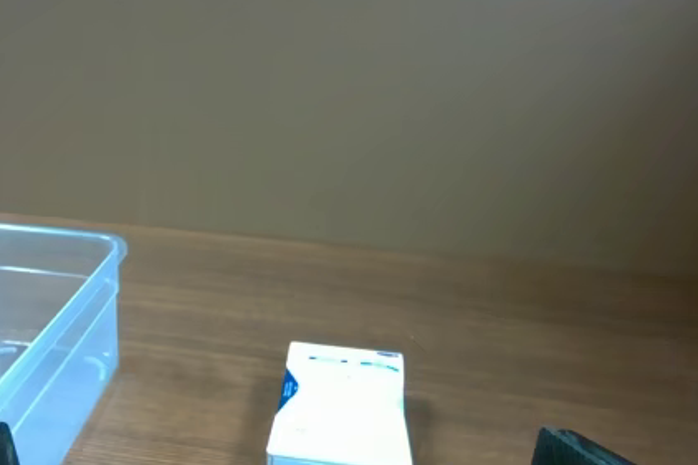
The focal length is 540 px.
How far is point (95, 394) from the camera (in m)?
0.363
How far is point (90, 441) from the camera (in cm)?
33.8
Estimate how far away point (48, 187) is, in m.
0.646
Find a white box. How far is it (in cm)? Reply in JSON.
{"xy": [339, 454], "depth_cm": 29.4}
